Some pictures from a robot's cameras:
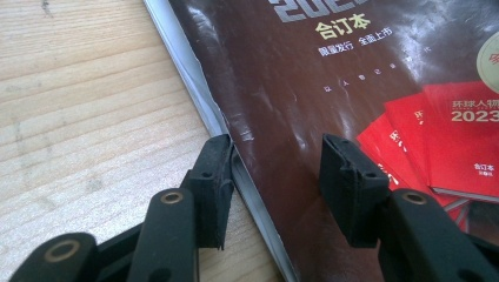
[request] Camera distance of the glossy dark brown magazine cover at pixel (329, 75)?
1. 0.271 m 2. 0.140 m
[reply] 2.
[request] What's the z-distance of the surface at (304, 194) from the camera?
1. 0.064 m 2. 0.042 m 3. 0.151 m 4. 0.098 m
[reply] 4.
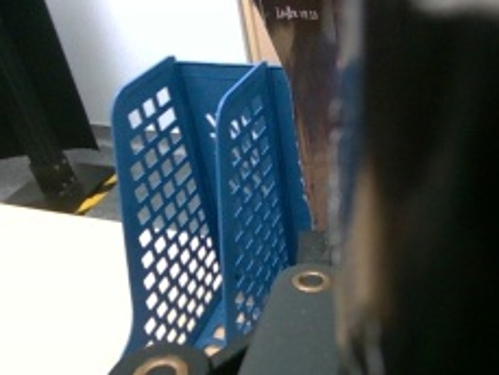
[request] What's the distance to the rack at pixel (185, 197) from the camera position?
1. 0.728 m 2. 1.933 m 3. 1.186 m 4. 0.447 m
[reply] 4.
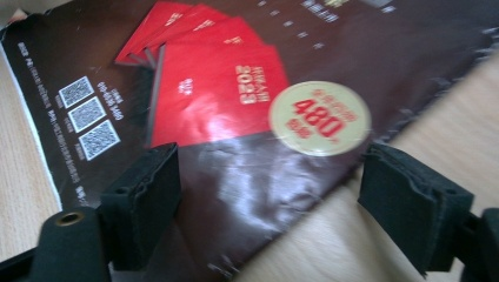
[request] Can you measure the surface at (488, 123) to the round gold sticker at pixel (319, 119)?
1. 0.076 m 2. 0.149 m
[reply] 1.
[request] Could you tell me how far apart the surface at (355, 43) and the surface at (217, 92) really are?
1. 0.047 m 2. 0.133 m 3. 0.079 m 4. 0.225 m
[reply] 3.
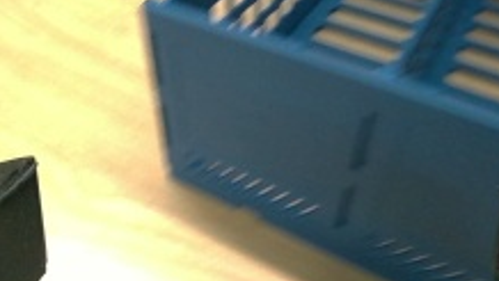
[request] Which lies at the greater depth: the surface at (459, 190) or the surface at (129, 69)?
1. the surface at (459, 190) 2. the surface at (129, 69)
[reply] 2.
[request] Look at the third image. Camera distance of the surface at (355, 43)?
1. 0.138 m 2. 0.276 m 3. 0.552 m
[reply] 1.
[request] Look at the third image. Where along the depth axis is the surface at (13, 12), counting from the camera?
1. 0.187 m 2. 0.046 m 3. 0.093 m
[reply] 1.
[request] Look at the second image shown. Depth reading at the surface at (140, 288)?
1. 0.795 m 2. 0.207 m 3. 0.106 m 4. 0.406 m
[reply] 4.
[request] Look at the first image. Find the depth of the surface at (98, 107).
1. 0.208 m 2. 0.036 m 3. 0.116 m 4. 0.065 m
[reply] 3.
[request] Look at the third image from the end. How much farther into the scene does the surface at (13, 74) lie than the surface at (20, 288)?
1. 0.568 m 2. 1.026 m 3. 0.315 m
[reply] 2.
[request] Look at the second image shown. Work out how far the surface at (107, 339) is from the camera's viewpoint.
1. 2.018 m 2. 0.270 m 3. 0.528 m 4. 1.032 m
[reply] 3.
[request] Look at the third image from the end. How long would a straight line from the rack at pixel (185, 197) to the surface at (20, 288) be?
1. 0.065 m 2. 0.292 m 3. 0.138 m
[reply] 2.
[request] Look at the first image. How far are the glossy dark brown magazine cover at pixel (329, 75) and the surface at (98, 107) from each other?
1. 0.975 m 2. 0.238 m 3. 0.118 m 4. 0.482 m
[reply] 3.
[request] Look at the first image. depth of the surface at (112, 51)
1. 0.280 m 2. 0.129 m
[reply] 2.
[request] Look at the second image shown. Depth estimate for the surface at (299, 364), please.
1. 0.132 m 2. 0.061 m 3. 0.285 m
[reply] 2.
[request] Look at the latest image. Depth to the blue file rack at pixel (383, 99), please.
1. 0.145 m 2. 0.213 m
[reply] 1.
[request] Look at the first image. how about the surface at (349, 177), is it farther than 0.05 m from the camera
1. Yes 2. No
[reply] 1.
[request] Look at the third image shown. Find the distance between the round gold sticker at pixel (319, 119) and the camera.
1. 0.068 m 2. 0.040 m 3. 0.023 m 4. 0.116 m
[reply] 4.
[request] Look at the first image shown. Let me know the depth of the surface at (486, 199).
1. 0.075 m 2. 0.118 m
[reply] 2.
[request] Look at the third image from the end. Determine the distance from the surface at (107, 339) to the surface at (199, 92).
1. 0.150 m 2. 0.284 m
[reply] 2.
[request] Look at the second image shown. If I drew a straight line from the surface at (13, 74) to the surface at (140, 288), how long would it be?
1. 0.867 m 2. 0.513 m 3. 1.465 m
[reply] 3.
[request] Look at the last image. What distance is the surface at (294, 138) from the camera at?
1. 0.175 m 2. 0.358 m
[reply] 1.
